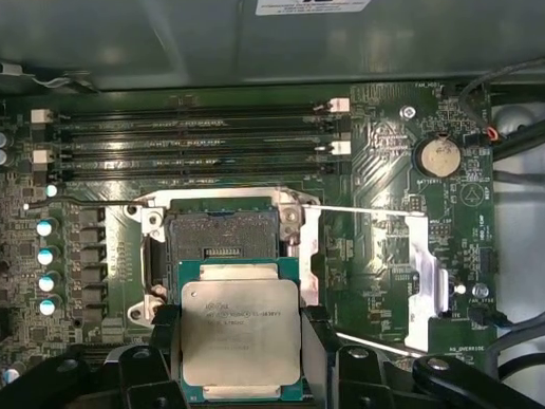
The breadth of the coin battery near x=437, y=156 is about 23 millimetres.
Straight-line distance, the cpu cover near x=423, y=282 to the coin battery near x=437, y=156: 71 millimetres.
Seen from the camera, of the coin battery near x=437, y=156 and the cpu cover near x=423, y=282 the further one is the coin battery.
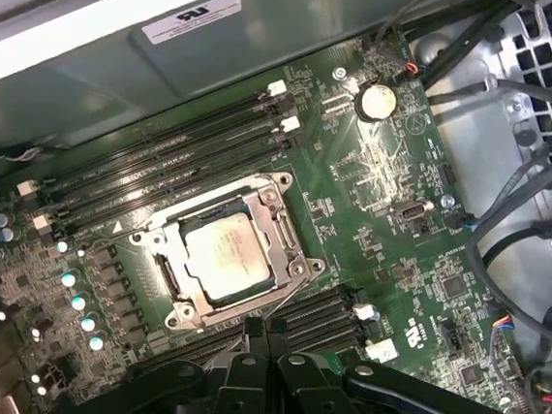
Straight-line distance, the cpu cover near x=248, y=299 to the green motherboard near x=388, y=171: 112 millimetres.
